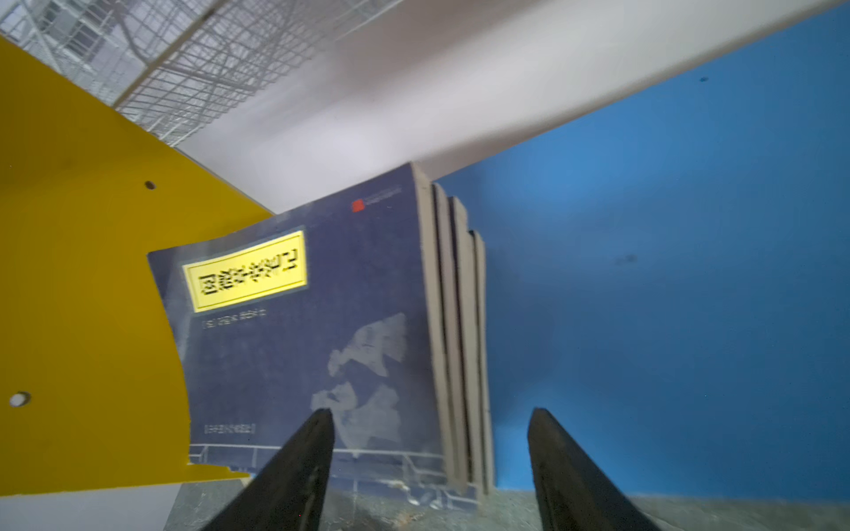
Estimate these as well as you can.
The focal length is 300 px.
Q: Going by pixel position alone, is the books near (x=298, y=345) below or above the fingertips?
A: Above
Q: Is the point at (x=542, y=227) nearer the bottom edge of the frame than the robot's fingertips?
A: Nope
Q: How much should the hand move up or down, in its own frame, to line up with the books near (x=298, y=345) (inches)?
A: Down: 0.8 inches
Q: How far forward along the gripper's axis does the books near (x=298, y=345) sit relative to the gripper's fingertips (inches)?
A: 2.3 inches
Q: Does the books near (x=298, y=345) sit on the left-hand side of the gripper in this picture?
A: Yep
